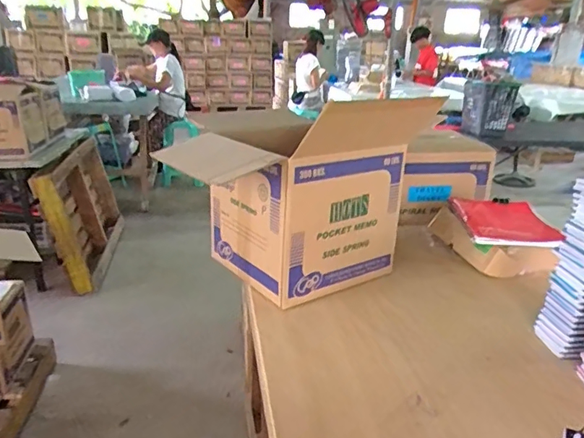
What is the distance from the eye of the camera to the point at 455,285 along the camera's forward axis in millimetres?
1087

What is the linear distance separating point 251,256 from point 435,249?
0.512 meters

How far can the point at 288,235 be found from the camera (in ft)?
2.959

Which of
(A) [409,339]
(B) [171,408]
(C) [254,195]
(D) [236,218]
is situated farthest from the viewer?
(B) [171,408]

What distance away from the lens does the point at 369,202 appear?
3.333 ft

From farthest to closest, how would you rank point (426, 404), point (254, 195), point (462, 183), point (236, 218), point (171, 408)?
point (171, 408) → point (462, 183) → point (236, 218) → point (254, 195) → point (426, 404)

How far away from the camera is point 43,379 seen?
7.480 ft

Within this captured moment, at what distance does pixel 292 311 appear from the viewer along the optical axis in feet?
3.060

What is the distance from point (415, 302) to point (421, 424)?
35.2cm

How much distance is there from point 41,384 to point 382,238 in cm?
194.7

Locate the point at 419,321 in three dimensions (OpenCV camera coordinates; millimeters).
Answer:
(241, 193, 925)

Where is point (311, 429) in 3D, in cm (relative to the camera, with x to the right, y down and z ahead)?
(2.6, 27.9, 64.8)

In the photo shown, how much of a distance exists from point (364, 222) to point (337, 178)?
0.134m

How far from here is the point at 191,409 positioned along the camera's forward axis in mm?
2028

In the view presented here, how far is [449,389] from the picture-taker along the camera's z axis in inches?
29.26

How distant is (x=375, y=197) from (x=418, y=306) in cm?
23.8

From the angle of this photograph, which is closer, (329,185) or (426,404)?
(426,404)

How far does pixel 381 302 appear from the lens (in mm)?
982

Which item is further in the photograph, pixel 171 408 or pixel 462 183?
pixel 171 408

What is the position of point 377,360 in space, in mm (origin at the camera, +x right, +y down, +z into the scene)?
(138, 227, 787)

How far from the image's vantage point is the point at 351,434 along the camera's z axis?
0.642 meters

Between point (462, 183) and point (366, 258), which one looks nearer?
point (366, 258)

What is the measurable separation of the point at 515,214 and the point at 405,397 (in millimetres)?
853
